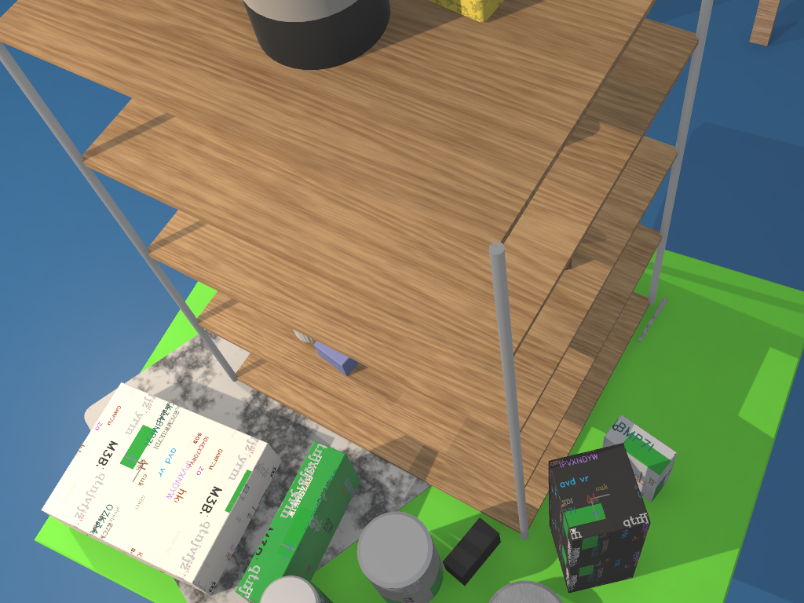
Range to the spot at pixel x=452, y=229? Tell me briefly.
It's roughly 50.5 cm from the lens.
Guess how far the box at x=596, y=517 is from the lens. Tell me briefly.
Maybe 79.0 cm.
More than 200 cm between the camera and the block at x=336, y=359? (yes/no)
no
